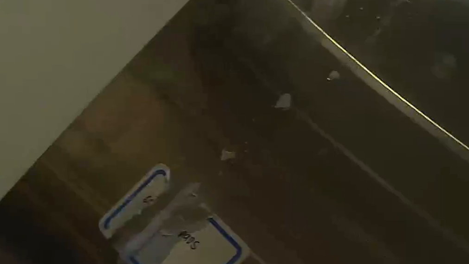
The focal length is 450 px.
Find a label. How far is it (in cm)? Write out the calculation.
Position in the image: (154, 183)
Edge pixels: (103, 234), (168, 169)
Size in the image = √((168 − 103)² + (234 − 169)²) = 92 px
Real size ≈ 5.9 cm
Distance from the camera = focal length × real size / size in the image = 450 × 5.9 / 92 = 28.9 cm
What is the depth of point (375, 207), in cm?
23.8
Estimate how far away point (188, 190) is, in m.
0.279
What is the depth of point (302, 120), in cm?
27.0
